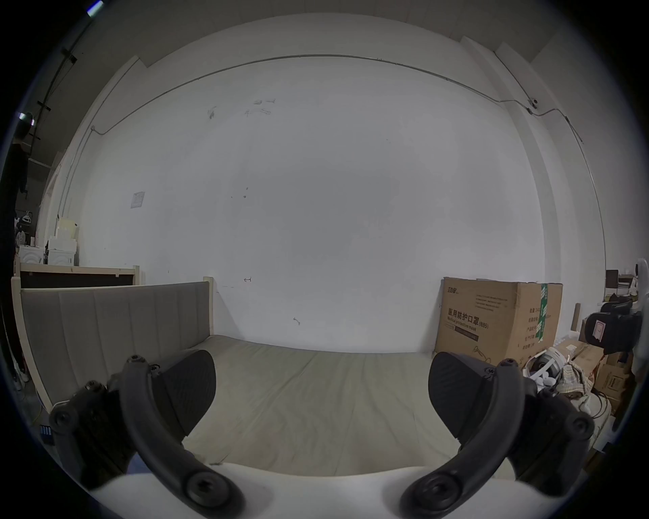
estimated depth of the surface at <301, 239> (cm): 114.7
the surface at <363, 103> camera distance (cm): 118.8
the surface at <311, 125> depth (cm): 118.7
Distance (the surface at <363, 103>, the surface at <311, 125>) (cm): 49.2
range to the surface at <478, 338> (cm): 67.5
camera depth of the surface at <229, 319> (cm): 113.4
